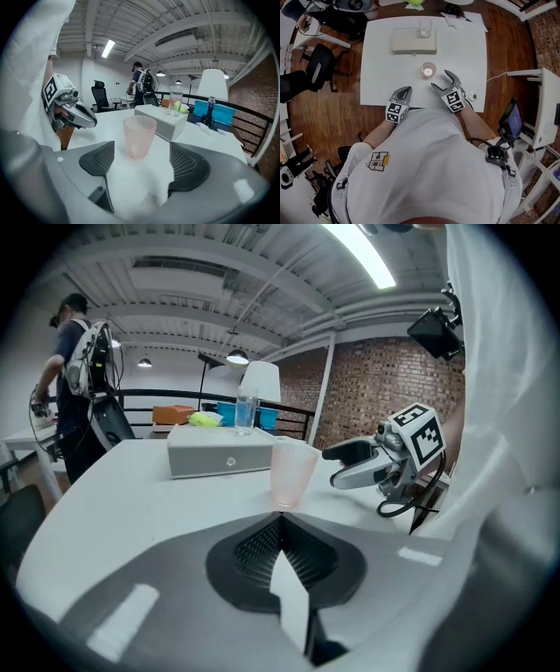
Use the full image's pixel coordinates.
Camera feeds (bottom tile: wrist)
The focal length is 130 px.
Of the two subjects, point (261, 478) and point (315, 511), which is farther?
point (261, 478)

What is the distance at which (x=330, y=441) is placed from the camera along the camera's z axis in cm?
224.1

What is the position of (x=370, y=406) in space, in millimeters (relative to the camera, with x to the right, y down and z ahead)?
(1322, -604, 1662)

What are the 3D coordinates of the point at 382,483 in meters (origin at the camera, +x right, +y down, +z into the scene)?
(0.180, 0.062, 0.193)

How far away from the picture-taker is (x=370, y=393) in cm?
164.2

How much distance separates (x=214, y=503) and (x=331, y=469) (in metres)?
0.361

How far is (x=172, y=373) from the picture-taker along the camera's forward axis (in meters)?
3.585

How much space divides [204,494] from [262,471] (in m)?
0.152

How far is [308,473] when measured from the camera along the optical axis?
0.202 m

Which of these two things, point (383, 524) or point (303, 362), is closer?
point (383, 524)

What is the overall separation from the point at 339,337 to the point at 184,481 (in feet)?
9.862

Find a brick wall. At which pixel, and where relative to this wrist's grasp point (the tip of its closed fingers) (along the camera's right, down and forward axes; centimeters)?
(394, 381), offset (153.8, -94.5, 123.6)

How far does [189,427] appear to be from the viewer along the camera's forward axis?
30.7cm

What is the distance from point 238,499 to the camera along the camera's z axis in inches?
8.41

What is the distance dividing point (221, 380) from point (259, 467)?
5504 mm

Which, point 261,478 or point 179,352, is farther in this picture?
point 179,352

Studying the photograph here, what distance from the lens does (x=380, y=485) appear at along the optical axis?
0.645 feet

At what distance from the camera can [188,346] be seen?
135.26 inches
